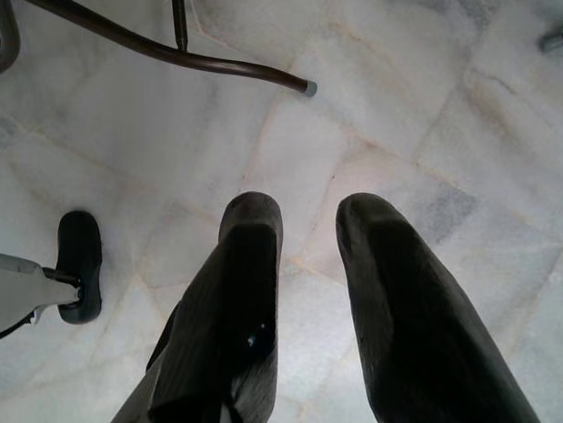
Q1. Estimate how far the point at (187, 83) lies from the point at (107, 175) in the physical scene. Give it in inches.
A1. about 8.5 in

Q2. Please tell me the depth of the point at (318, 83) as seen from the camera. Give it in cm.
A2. about 64.9 cm

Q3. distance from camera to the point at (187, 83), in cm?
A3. about 64.3 cm

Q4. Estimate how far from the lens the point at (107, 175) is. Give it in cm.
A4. about 64.3 cm

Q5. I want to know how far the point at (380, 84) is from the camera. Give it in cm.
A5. about 65.0 cm

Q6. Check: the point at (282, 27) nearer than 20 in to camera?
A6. no

